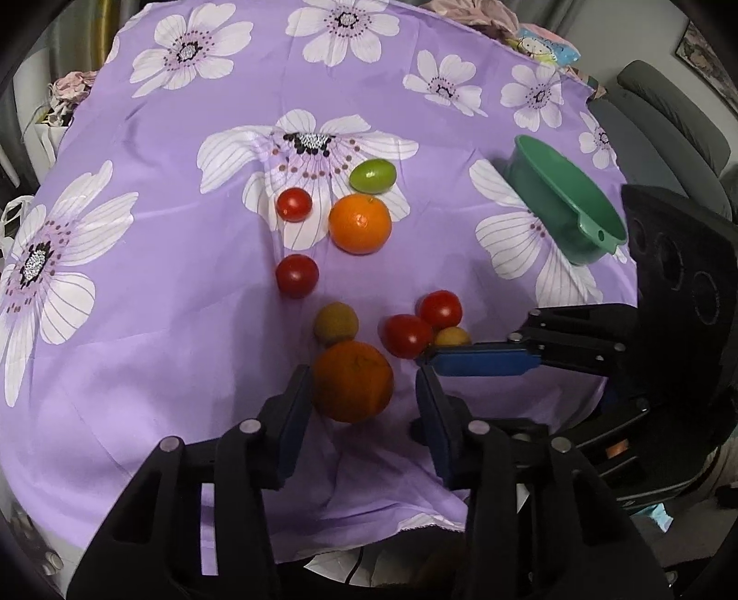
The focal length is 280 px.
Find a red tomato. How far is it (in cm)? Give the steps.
Position in the image: (295, 273)
Edges: (297, 254), (297, 298)
Apparent size = 298 - 254 = 44 px
Real size ≈ 2.8 cm
Depth = focal length × real size / apparent size = 280 × 2.8 / 44 = 17.8 cm
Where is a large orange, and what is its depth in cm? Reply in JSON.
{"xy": [354, 380], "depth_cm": 12.9}
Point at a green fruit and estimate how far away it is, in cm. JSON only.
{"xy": [375, 176], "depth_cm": 24.2}
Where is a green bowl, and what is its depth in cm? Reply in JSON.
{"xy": [577, 215], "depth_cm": 22.9}
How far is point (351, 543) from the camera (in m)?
0.111
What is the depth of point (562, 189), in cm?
36.6
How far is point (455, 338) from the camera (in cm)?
17.1
